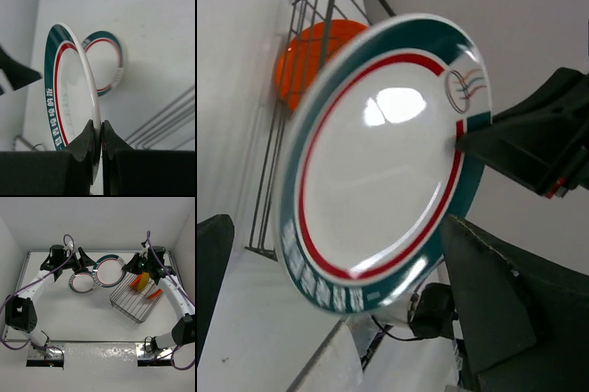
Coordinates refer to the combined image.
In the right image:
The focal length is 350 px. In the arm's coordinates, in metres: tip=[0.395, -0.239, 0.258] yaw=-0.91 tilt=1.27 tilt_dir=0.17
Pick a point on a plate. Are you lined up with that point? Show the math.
Plate: pixel (375, 152)
Going straight down, the gripper lands at: (285, 222)
Gap right in the picture ≈ 0.073 m
Gap up in the picture ≈ 0.046 m
Picture right, in the arm's axes = (cos(yaw), sin(yaw)) = (cos(-0.91), sin(-0.91)) = (0.614, -0.790)
Picture up, in the arm's axes = (-sin(yaw), cos(yaw)) = (0.790, 0.614)
Move = gap right × picture right + gap up × picture up = 0.073 × (0.614, -0.790) + 0.046 × (0.790, 0.614) = (0.081, -0.029) m
Goal = tip + move = (0.395, -0.239) + (0.081, -0.029) = (0.476, -0.268) m
Length of the move = √(0.081² + (-0.029)²) = 0.086 m
Lined up (within 0.02 m)? 0.086 ≥ 0.02, so no
